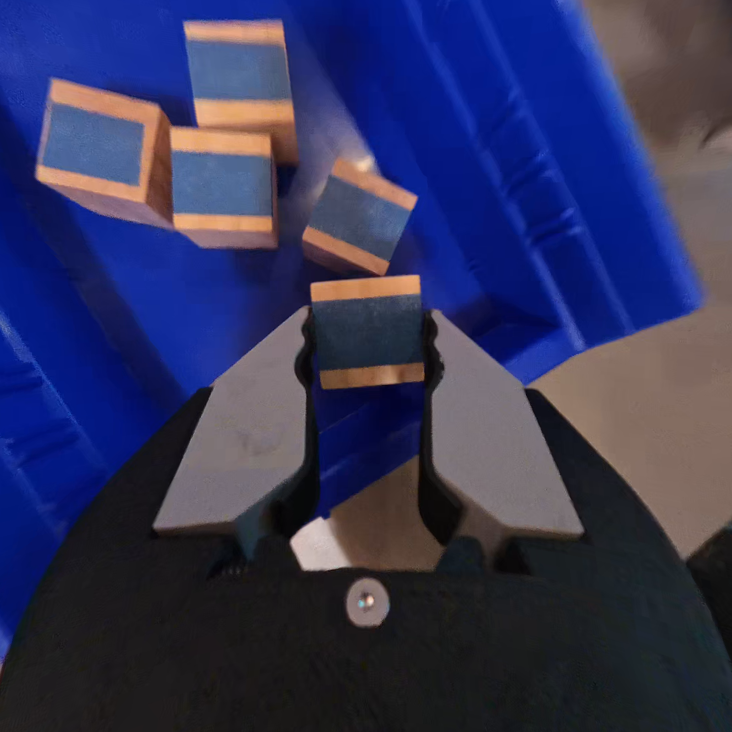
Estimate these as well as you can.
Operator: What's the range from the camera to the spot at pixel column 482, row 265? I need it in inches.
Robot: About 7.7 inches
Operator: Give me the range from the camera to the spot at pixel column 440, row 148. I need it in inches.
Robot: About 6.8 inches
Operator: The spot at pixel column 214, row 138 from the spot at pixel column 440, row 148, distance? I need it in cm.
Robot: About 10.3 centimetres
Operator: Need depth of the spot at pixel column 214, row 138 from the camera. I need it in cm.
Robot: About 14.4 centimetres
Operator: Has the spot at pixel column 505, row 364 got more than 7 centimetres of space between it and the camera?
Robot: Yes
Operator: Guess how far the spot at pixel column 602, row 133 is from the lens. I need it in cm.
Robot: About 11.0 centimetres
